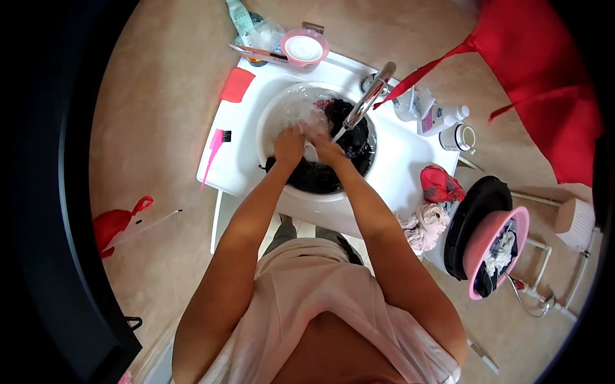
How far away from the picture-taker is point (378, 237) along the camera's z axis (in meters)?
0.359

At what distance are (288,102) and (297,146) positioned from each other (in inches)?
5.82

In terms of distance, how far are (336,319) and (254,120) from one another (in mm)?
523

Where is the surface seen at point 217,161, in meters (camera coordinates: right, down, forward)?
(-0.271, -0.062, 0.545)

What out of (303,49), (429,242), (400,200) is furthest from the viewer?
(400,200)

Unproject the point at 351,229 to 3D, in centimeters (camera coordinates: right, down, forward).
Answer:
(12.3, 13.4, 53.4)

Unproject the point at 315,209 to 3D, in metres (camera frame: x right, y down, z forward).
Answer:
(0.021, 0.076, 0.531)

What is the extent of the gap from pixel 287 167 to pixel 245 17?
41.4 cm

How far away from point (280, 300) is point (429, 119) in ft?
1.901

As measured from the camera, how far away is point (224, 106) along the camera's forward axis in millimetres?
525

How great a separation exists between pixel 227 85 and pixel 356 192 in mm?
473

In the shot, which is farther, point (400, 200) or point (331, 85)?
point (400, 200)

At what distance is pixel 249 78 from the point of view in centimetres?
51.8

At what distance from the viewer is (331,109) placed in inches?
22.09

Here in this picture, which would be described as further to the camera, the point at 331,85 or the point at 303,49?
the point at 331,85

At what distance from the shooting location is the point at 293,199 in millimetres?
533

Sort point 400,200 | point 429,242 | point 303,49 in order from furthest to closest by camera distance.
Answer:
point 400,200
point 429,242
point 303,49

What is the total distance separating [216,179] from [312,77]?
41.8 centimetres

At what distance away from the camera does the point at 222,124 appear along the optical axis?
1.753 ft

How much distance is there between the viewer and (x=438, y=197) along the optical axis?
525mm

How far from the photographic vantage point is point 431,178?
53.8 cm

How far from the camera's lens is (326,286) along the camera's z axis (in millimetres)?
275
